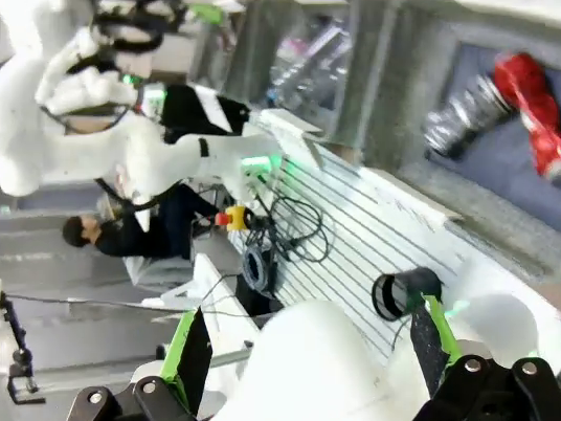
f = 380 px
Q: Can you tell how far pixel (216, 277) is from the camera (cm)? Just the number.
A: 110.4
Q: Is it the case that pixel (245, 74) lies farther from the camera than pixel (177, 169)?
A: nope
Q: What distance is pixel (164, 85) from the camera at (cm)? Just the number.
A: 179.5
